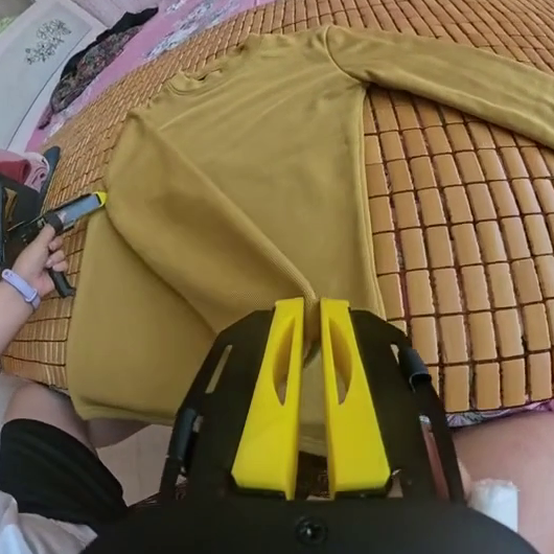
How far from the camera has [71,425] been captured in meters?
0.395

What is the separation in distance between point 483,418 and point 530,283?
0.118 m

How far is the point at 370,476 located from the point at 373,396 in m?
0.023

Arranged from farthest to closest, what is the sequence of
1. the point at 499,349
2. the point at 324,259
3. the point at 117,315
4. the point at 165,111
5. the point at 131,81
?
the point at 131,81
the point at 165,111
the point at 117,315
the point at 324,259
the point at 499,349

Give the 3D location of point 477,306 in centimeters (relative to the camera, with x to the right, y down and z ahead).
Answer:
(15.4, 2.1, 19.1)

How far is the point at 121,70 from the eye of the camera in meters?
0.731

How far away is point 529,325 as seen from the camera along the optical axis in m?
0.169

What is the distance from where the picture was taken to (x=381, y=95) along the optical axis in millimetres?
289

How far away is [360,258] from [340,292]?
3.2cm

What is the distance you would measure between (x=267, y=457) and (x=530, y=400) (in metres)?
0.221

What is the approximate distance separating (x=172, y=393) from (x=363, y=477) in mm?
272

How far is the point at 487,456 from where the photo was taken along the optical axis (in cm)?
15.8

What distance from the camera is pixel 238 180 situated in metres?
0.323

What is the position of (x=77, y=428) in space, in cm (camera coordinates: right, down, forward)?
(-35.3, 24.8, 40.4)

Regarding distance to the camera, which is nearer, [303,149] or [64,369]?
[303,149]

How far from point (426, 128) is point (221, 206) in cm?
22.7

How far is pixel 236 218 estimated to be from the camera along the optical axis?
0.286 m

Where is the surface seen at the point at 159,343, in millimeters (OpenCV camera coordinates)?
(-130, 70, 305)

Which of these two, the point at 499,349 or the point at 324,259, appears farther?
the point at 324,259

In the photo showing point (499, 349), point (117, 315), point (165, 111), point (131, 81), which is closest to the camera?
point (499, 349)

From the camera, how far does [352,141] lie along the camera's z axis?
0.276 m

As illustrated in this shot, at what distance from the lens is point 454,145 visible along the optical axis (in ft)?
0.774

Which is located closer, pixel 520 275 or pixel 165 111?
pixel 520 275
